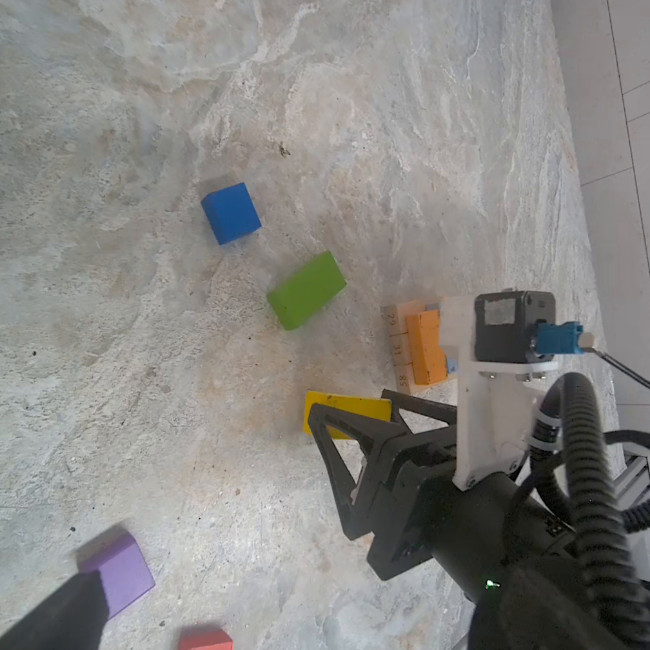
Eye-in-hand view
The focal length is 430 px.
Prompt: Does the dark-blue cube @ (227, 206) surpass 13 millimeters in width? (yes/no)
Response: yes

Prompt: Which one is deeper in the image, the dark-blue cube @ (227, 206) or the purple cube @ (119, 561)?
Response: dark-blue cube

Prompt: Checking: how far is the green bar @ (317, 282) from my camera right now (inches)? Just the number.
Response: 12.8

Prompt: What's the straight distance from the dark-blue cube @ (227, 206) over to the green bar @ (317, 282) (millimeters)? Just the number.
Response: 83

